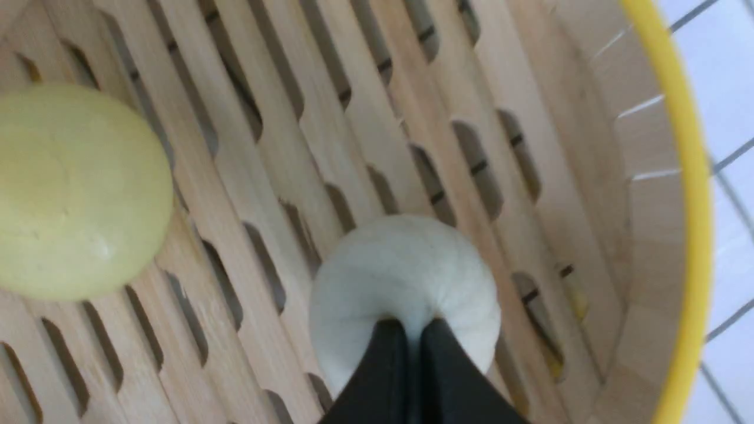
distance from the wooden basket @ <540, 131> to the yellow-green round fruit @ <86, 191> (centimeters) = 13.0
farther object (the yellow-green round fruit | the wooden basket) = wooden basket
